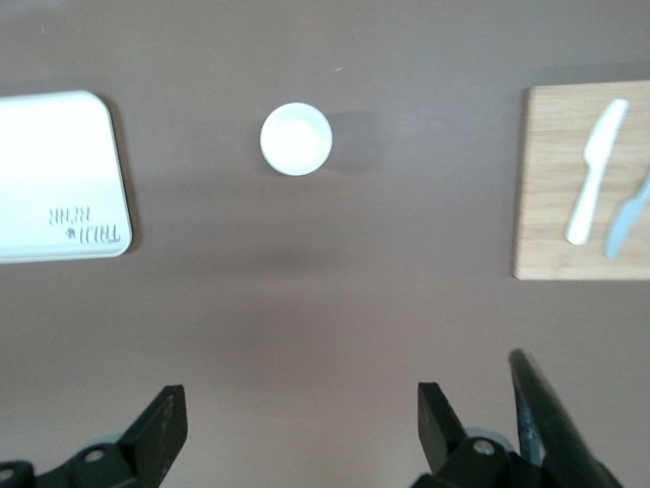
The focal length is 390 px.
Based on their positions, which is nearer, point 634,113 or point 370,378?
point 634,113

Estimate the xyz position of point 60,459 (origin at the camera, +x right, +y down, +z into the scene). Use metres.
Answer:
(-0.453, 0.362, 0.661)

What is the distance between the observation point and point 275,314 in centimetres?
56.6

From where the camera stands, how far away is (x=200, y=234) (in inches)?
21.57

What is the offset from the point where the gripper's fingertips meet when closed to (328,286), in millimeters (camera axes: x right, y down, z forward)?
(12, -3, 386)

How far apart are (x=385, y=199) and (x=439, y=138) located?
0.331 feet

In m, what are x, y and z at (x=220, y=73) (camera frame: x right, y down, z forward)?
(-0.135, -0.218, 0.496)

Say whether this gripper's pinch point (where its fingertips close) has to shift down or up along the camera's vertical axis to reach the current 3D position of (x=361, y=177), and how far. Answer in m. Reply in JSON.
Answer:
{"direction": "up", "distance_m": 0.148}

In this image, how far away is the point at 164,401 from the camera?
0.133m

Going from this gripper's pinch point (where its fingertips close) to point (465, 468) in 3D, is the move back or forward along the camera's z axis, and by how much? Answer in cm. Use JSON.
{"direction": "back", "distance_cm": 6.8}

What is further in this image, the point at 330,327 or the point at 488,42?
the point at 330,327

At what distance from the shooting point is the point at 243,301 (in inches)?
22.28

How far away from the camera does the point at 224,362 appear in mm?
591

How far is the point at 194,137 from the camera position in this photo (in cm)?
51.8

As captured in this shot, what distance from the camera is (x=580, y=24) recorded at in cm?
45.0

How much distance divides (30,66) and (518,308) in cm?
72.6

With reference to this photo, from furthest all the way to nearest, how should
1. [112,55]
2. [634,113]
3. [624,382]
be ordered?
[624,382], [112,55], [634,113]

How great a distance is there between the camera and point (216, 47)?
0.488 m

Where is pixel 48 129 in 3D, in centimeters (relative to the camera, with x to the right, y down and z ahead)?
(-37.8, -15.7, 52.7)

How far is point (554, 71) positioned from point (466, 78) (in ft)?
0.333

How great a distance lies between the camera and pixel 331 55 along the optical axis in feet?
1.575

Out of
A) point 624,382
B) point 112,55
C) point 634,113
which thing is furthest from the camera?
point 624,382

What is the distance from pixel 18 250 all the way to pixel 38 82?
24.0 centimetres

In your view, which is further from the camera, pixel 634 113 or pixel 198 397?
pixel 198 397

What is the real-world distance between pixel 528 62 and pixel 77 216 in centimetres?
62.6

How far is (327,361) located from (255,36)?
0.448 meters

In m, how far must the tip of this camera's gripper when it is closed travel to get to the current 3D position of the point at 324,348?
0.418
